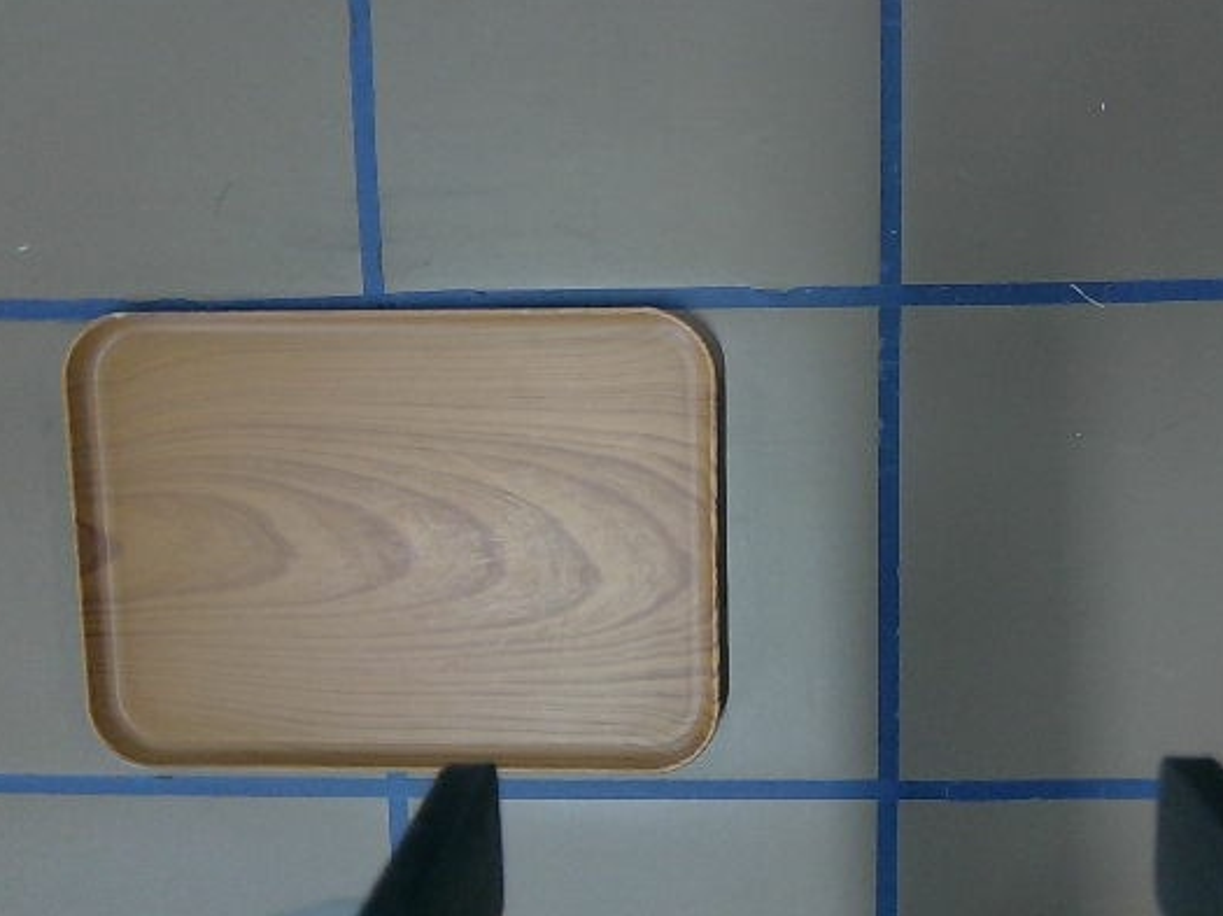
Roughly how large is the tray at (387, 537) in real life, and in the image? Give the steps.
Real size ≈ 31.3 cm
Opposite edges: (80, 539), (718, 539)
Size in the image = 718 - 80 = 638 px
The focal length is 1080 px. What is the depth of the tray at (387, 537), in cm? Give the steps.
Distance = focal length * real size / size in the image = 1080 * 31.3 / 638 = 53.0 cm
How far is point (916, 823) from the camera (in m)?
0.529
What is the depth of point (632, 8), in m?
0.496
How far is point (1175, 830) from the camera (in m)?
0.142
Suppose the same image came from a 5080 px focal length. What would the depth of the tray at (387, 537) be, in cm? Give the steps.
Distance = focal length * real size / size in the image = 5080 * 31.3 / 638 = 249.2 cm
